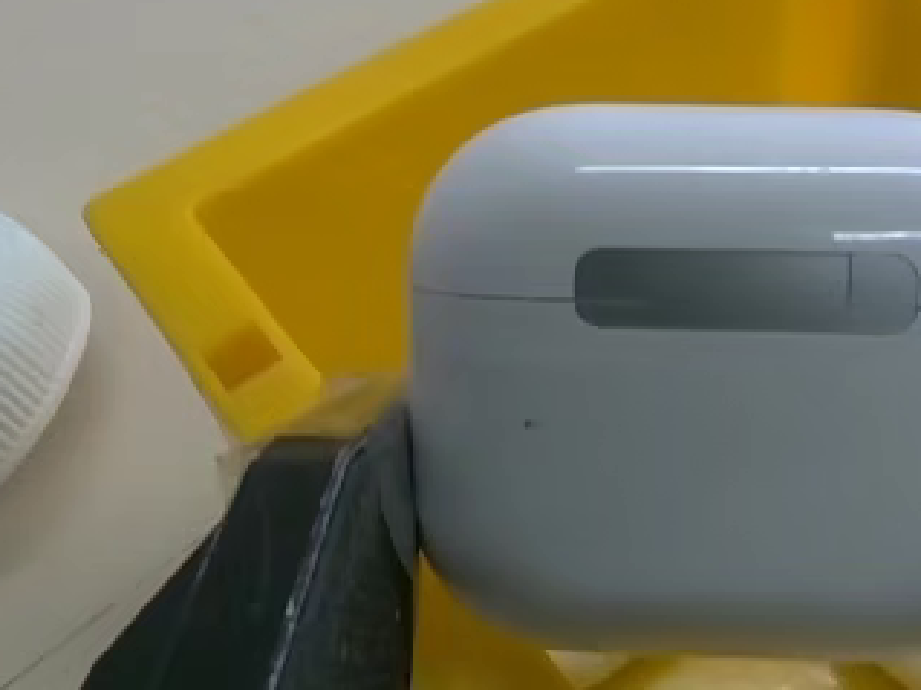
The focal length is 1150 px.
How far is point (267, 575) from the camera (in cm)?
6.7
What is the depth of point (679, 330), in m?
0.083
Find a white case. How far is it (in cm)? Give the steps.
Location: (734, 370)
Edges: (730, 653), (745, 108)
Apparent span = sqrt((745 - 730)**2 + (653 - 108)**2) = 545 px
Actual span ~ 4.2 cm
Depth = focal length * actual span / apparent span = 1150 * 4.2 / 545 = 8.9 cm
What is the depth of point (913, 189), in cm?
8.1
